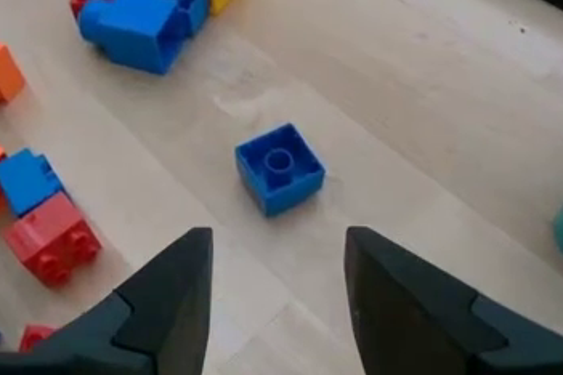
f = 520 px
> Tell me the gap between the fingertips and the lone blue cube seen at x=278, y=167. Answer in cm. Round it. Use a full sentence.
The distance from the fingertips to the lone blue cube seen at x=278, y=167 is 15 centimetres.
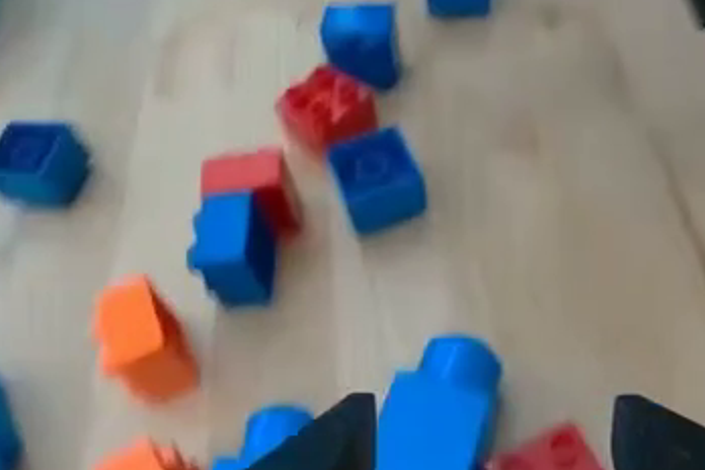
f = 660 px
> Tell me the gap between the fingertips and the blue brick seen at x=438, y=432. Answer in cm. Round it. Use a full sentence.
The distance from the fingertips to the blue brick seen at x=438, y=432 is 8 centimetres.
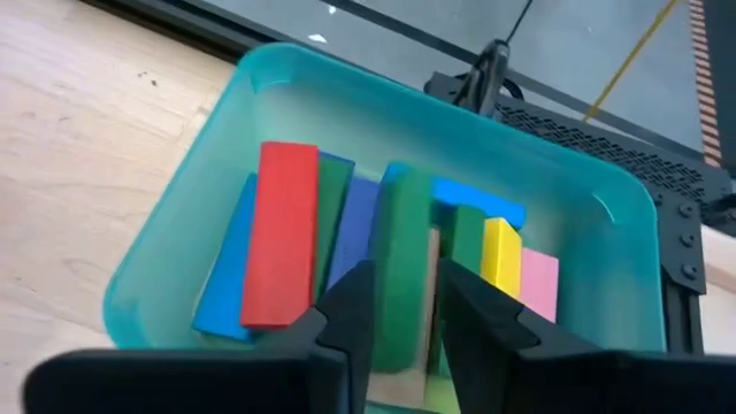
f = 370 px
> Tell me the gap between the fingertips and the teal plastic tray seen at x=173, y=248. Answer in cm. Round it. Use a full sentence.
The distance from the fingertips to the teal plastic tray seen at x=173, y=248 is 8 centimetres.
